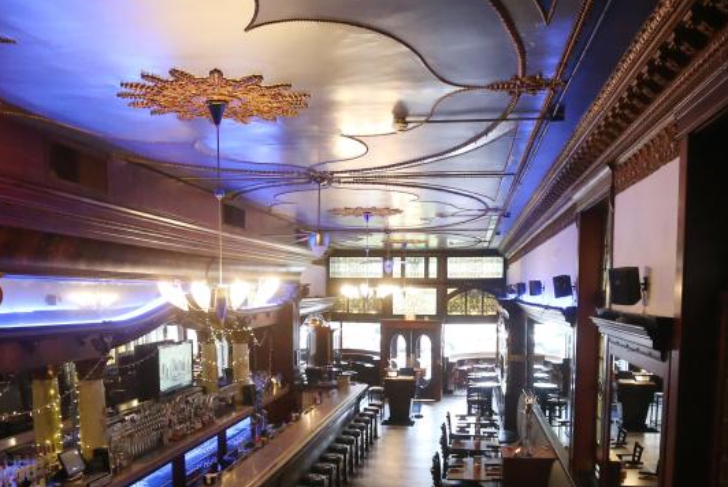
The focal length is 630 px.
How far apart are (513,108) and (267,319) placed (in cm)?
943

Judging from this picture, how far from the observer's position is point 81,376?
25.6 ft

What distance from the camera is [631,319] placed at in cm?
423

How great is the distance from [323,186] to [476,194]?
2533mm

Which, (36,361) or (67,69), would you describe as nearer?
(67,69)

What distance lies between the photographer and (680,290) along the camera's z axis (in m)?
3.84

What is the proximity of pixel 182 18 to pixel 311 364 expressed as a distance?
17.4m

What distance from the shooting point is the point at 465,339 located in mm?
22694

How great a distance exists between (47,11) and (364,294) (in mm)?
18905

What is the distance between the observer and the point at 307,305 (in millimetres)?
17086

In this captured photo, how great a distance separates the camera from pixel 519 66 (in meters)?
4.29

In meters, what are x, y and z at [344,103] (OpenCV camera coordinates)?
(-0.17, -1.01, 4.84)

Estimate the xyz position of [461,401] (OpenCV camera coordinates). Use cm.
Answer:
(320, 530, 2127)

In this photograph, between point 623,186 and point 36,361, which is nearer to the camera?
point 623,186

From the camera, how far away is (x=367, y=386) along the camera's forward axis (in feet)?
54.2

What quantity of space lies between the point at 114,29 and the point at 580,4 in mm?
2326

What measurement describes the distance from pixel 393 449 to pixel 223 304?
9.17 m

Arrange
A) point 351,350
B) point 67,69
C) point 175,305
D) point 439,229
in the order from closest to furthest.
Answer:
point 67,69 → point 175,305 → point 439,229 → point 351,350

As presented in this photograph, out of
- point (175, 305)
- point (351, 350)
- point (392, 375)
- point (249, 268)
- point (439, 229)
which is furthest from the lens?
point (351, 350)

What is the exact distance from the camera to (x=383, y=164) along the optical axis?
728 centimetres

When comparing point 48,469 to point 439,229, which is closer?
point 48,469

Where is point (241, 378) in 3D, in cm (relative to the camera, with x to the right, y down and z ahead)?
(-248, 273, 1243)

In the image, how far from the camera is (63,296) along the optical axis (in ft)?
24.2
